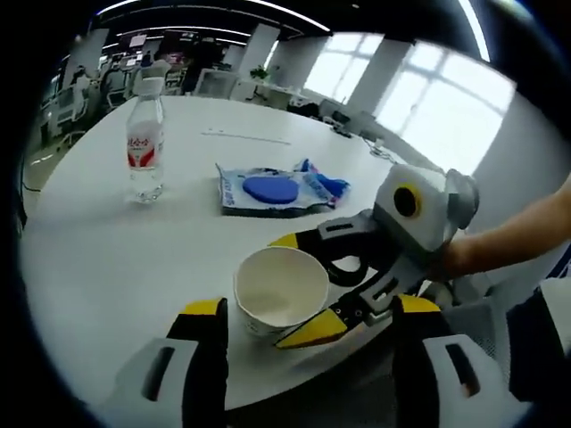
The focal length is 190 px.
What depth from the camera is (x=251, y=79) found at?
8.801 ft

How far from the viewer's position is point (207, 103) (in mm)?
677

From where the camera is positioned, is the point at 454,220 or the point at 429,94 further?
the point at 429,94

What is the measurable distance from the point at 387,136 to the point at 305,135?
2.147 m

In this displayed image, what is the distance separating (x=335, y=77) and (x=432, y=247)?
13.590 feet

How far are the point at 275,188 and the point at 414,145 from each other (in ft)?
8.050

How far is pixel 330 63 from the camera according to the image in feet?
9.960

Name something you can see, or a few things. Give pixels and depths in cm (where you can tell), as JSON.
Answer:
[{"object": "white paper cup", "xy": [280, 290], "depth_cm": 15.1}, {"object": "white table", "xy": [107, 259]}, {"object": "clear water bottle", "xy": [145, 143]}, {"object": "blue snack packet", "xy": [277, 189], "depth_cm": 34.2}]

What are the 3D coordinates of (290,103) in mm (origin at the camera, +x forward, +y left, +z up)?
(2423, 202, 1718)

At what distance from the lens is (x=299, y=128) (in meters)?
0.809

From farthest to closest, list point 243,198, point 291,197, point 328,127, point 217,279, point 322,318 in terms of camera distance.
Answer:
point 328,127 → point 291,197 → point 243,198 → point 217,279 → point 322,318

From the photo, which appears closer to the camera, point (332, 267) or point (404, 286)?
point (404, 286)

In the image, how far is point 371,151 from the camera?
1.146 metres

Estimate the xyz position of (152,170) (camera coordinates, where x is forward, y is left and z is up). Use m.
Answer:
(0.183, 0.201, 0.065)

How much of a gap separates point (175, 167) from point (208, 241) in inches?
7.63

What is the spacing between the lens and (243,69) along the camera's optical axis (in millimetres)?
3866

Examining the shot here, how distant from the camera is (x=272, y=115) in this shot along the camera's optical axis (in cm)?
84.4

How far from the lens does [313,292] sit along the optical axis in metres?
0.145
